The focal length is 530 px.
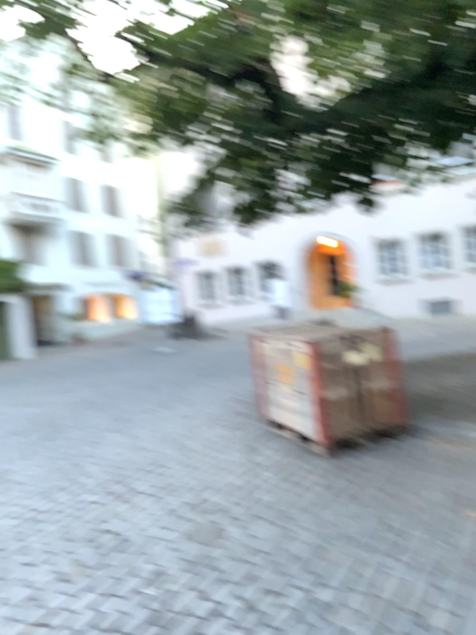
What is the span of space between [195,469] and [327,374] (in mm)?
1386

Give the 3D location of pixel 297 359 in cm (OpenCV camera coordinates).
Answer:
(52, 42, 461)

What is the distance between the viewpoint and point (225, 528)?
3.18m

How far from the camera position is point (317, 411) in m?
4.48

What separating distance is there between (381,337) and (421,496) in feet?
4.66

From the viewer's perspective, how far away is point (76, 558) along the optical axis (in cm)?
302

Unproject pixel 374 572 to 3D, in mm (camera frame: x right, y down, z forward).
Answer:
(648, 1237, 2516)

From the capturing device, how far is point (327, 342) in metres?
4.61

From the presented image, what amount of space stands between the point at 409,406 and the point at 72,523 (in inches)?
108

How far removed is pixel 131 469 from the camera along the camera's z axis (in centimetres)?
439

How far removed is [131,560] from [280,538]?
829mm

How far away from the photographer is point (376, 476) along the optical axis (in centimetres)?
381

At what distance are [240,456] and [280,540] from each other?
158cm

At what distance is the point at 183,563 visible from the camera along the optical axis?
2.83 m

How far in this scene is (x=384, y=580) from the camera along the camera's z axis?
244 centimetres

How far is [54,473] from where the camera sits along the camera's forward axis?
4.39 metres

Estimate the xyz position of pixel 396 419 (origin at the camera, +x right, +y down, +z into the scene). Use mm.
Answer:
(1308, 889, 4367)
